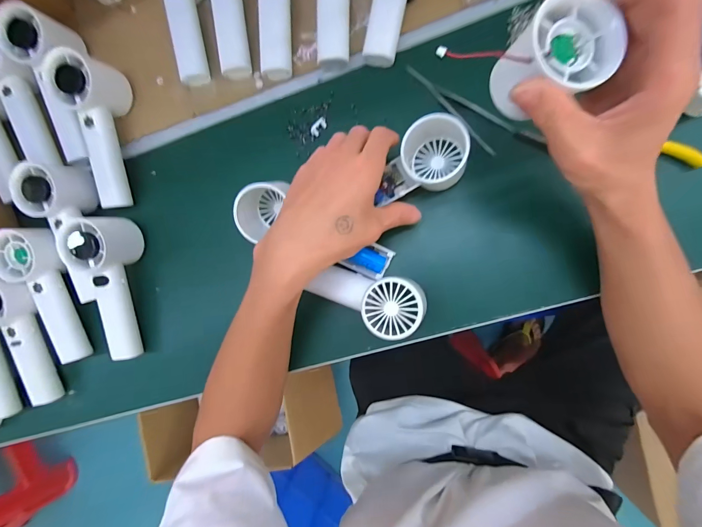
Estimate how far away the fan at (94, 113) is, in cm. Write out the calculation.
Edges: (57, 47), (133, 205)
Actual size ≈ 20.0 cm
Apparent size = √((133 − 57)² + (205 − 47)²) = 175 px
Focal length ≈ 320 px
Depth = focal length × actual size / apparent size = 320 × 20.0 / 175 = 36.6 cm
